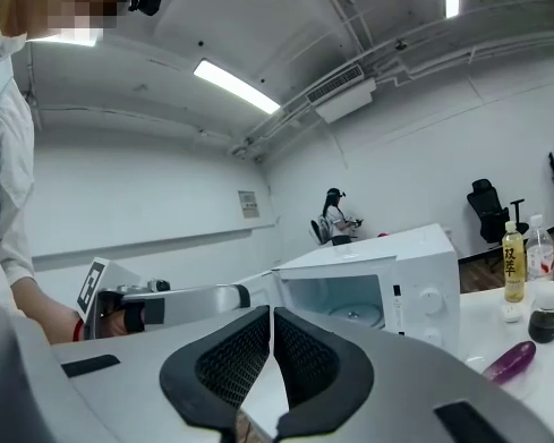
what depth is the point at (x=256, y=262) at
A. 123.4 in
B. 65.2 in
A

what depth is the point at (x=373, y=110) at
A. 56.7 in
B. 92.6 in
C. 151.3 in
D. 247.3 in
B

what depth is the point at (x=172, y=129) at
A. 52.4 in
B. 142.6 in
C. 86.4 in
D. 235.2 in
C

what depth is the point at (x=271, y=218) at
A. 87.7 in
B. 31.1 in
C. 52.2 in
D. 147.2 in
D

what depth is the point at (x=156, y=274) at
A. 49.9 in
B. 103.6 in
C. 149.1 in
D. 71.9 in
D

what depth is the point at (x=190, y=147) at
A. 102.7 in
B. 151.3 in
A

